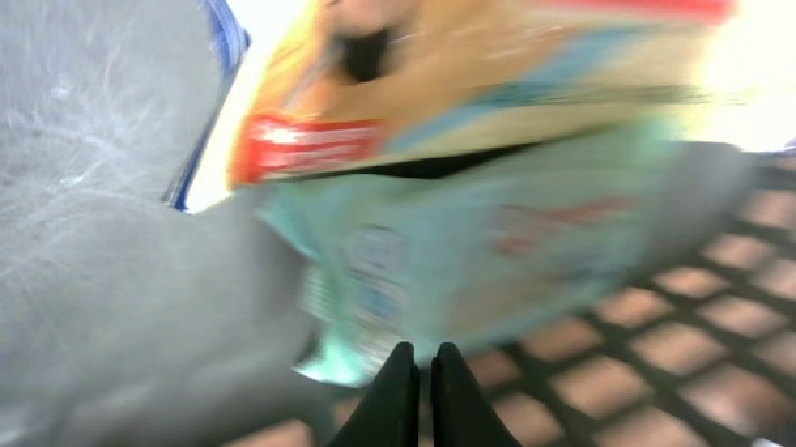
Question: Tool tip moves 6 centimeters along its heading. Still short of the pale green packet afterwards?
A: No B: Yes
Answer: A

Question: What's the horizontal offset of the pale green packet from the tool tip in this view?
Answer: Right: 0.3 centimeters.

